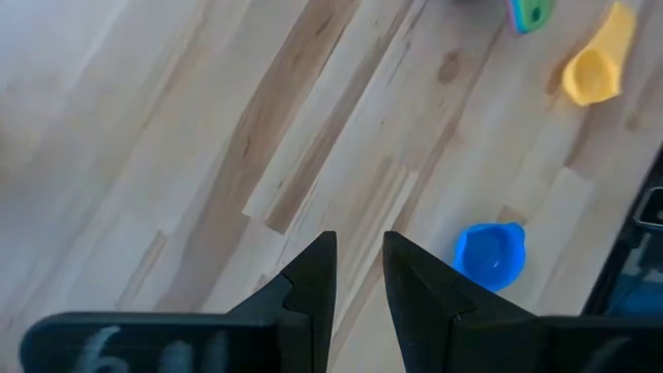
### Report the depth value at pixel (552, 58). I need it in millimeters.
355 millimeters

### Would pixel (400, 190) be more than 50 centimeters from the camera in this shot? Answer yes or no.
No

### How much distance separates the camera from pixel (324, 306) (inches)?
2.6 inches

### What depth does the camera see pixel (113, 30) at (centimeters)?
29.5 centimeters

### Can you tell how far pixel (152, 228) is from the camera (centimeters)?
30.0 centimeters

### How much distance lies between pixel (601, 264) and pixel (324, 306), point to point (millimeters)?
422 millimeters

